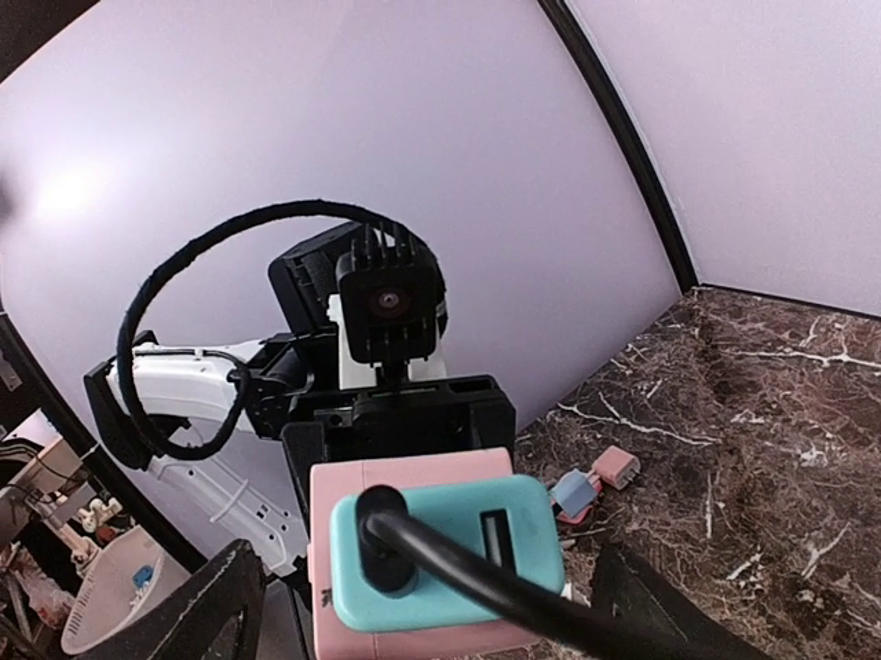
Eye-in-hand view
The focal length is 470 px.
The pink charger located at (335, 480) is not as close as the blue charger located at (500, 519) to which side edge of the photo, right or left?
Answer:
right
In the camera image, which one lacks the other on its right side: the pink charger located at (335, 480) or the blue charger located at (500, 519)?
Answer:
the blue charger
